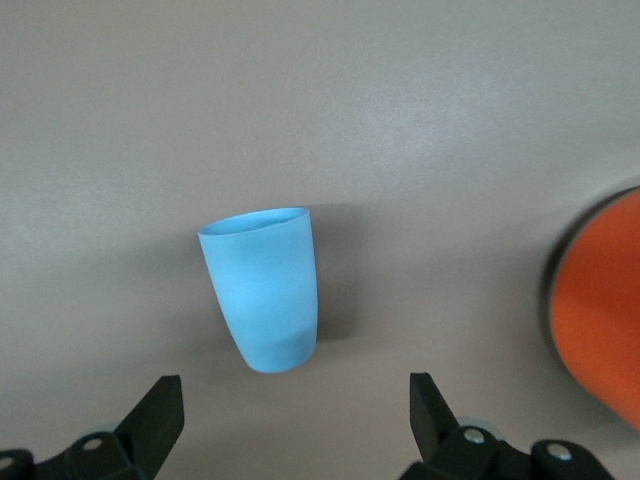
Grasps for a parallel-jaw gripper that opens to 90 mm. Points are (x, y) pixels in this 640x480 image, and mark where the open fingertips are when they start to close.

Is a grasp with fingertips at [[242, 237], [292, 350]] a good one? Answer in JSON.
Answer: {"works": false, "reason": "too_narrow"}

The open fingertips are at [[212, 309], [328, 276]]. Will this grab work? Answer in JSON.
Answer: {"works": true}

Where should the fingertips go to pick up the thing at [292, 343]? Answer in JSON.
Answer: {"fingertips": [[207, 305], [330, 284]]}

